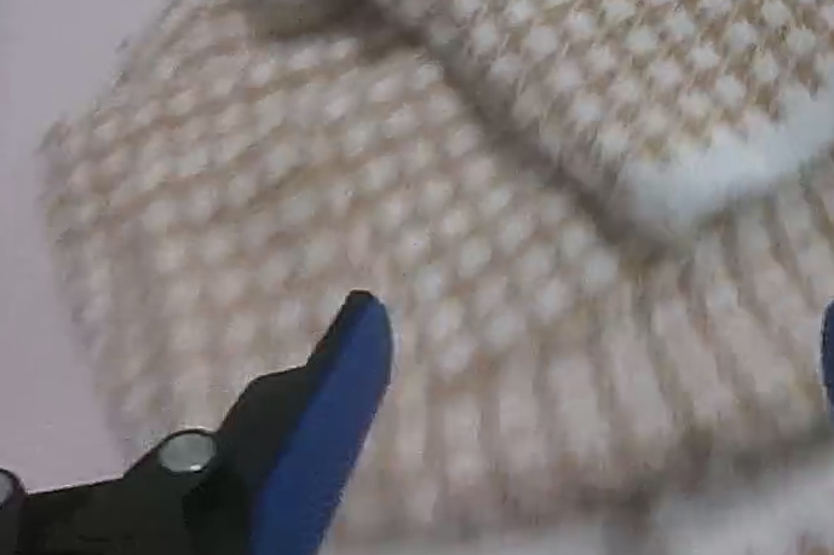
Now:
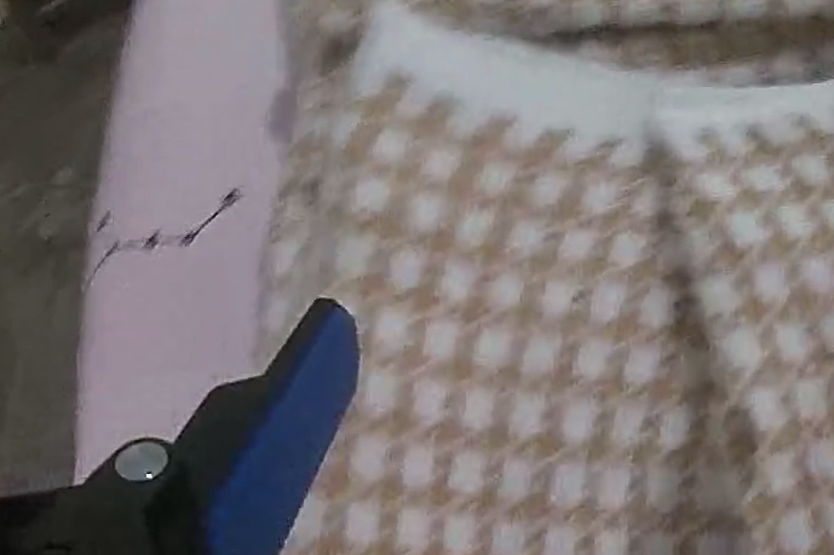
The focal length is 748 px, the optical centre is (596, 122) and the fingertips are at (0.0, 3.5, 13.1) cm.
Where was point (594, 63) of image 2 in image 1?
[502, 548]
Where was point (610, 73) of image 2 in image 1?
[523, 554]
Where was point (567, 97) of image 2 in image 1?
out of view
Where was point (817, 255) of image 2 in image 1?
out of view
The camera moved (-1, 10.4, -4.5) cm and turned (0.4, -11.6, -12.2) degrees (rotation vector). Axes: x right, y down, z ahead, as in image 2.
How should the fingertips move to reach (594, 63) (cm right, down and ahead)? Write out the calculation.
In image 1: (502, 548)
Lens distortion: too large to triangulate
Depth by eye ≈ 18.6 cm
Right of the camera = (x − centre x) × depth / focal length = (594 − 596) × 18.6 / 748 = 0.0 cm
Down from the camera = (y − centre y) × depth / focal length = (63 − 122) × 18.6 / 748 = -1.5 cm
From the fingertips = (right, down, depth) − fingertips = (0.0, -1.5, 18.6) − (0.0, 3.5, 13.1) = (0.0, -5.0, 5.5) cm
Would closing now pinch that exact spot? no
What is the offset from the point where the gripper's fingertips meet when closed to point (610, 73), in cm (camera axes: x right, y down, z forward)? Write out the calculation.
In image 1: (523, 554)
Lens distortion: too large to triangulate
Depth by eye ≈ 18.4 cm
Right of the camera = (x − centre x) × depth / focal length = (610 − 596) × 18.4 / 748 = 0.3 cm
Down from the camera = (y − centre y) × depth / focal length = (73 − 122) × 18.4 / 748 = -1.2 cm
From the fingertips = (right, down, depth) − fingertips = (0.3, -1.2, 18.4) − (0.0, 3.5, 13.1) = (0.3, -4.7, 5.3) cm
Would closing now pinch that exact spot? no
